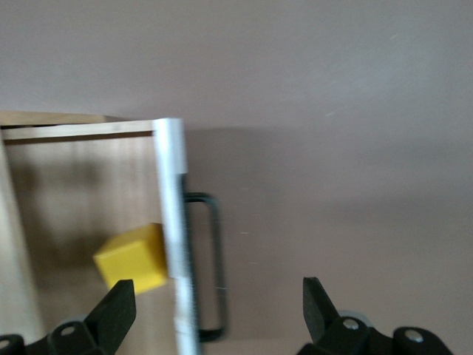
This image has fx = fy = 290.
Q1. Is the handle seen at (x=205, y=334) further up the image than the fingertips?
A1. No.

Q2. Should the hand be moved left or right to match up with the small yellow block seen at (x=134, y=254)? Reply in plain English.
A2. Relative to the gripper, the small yellow block seen at (x=134, y=254) is on the left.

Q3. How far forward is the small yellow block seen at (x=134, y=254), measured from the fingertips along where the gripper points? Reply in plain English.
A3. Along the gripper's pointing direction, the small yellow block seen at (x=134, y=254) lies ahead of the fingertips by 9.7 centimetres.

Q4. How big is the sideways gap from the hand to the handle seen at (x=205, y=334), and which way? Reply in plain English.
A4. The lateral move that lines the hand up with the handle seen at (x=205, y=334) is 2.4 centimetres to the left.

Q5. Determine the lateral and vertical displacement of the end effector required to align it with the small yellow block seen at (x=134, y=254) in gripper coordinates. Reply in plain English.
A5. In the end effector's frame, pointing the fingers straight at the small yellow block seen at (x=134, y=254) calls for a shift of 8.4 centimetres to the left and 2.1 centimetres down.

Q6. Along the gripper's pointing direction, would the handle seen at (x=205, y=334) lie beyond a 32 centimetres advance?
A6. no

